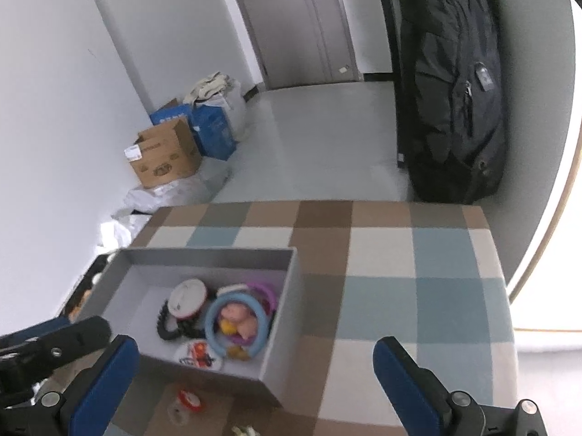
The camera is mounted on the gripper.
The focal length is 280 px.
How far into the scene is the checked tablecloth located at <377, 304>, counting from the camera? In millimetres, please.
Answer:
211
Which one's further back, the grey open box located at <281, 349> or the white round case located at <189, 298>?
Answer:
white round case
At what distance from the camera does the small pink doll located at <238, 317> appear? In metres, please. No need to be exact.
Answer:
0.21
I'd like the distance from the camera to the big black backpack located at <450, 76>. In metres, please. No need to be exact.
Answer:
0.25
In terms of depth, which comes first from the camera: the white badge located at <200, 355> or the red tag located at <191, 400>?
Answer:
red tag
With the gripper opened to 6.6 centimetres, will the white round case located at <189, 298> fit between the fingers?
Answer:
Yes.
